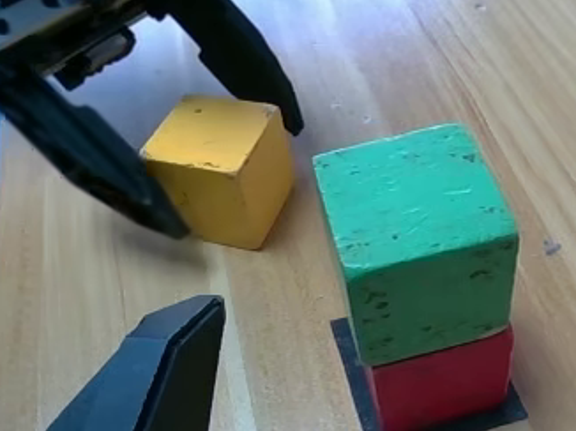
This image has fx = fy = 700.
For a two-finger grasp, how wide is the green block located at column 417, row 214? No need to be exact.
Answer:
around 4 cm
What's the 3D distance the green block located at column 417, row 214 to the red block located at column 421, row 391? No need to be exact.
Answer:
around 6 cm
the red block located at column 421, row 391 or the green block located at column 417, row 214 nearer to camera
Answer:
the green block
